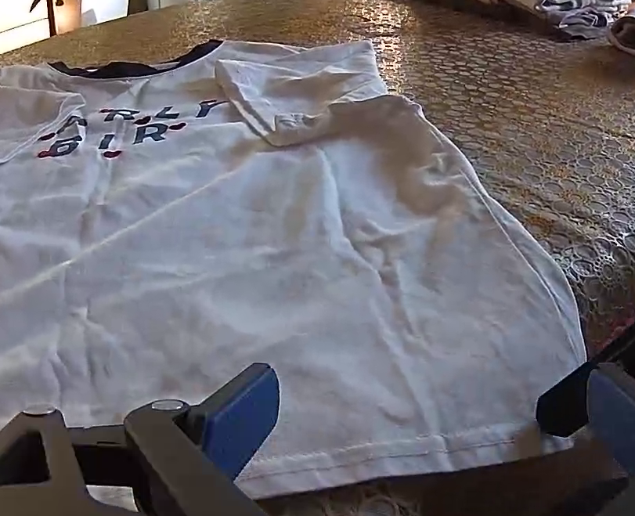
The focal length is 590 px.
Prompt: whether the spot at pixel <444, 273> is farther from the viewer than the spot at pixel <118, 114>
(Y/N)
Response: N

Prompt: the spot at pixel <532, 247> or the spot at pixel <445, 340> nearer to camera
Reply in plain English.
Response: The spot at pixel <445, 340> sits closer.

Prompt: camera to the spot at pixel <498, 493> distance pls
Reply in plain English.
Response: Close to 186 mm.

